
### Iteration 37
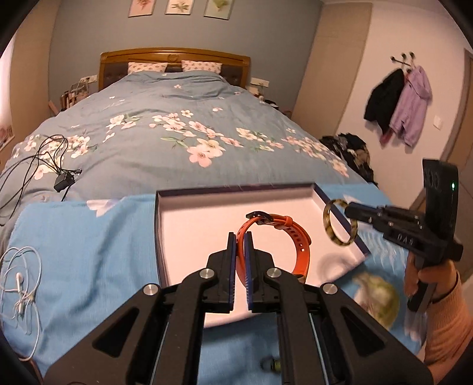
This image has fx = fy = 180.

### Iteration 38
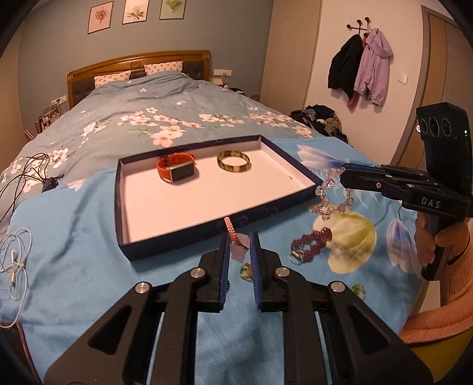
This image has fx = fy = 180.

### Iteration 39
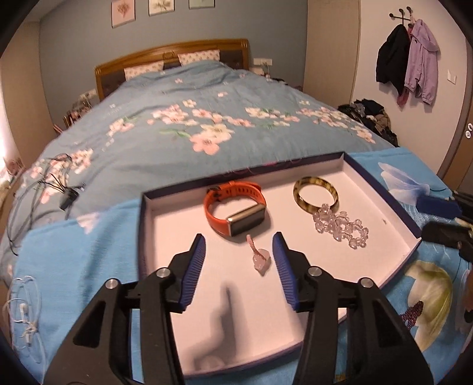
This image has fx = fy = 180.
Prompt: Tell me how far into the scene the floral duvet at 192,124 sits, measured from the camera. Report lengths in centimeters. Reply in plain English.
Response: 48.8cm from the camera.

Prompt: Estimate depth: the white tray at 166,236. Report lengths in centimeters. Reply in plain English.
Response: It's about 17.9cm away.

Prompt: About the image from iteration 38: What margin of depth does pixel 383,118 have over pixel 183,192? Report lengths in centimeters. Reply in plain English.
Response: 84.1cm behind.

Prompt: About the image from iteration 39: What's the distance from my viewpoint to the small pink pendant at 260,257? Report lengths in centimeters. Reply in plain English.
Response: Roughly 15.9cm from the viewpoint.

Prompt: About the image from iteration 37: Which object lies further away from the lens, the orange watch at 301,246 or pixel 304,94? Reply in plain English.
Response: I think pixel 304,94.

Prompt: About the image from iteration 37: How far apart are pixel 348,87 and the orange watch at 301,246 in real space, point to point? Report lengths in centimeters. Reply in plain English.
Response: They're about 215.4cm apart.

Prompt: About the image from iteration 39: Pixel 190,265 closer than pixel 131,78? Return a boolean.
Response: true

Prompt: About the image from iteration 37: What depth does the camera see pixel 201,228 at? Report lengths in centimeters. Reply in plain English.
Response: Roughly 24.9cm from the viewpoint.

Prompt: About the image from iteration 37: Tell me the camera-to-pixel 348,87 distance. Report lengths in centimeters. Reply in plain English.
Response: Depth: 151.0cm.

